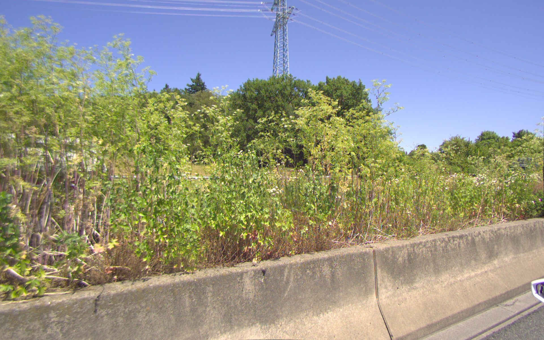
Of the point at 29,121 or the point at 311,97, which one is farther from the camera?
the point at 311,97

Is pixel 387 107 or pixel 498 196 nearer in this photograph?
pixel 387 107

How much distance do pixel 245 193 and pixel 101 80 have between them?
4.42 ft

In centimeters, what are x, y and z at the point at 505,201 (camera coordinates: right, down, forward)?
(399, 49, 480)

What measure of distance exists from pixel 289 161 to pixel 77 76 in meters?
2.19

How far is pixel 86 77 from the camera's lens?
2.34 metres

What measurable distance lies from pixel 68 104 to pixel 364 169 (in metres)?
2.78

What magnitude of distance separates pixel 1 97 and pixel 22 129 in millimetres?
229

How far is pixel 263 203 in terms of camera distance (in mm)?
3265

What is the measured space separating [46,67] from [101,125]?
564 millimetres

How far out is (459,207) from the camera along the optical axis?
182 inches

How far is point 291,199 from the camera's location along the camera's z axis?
123 inches

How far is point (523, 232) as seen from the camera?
14.2 feet

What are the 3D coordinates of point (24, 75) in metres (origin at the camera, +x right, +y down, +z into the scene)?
(-1.69, -0.63, 1.89)

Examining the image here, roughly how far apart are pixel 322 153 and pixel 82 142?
215 centimetres

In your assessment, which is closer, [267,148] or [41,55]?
[41,55]

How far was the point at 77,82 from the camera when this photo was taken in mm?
2303

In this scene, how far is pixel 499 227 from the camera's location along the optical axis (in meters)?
3.94

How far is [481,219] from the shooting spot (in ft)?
14.6

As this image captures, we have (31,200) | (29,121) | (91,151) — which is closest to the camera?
(29,121)

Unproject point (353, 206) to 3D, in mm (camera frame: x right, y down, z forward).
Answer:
(1020, 433, 3591)

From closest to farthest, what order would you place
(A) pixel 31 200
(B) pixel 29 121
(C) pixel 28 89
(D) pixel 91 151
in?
1. (B) pixel 29 121
2. (C) pixel 28 89
3. (A) pixel 31 200
4. (D) pixel 91 151

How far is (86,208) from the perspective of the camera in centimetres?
265
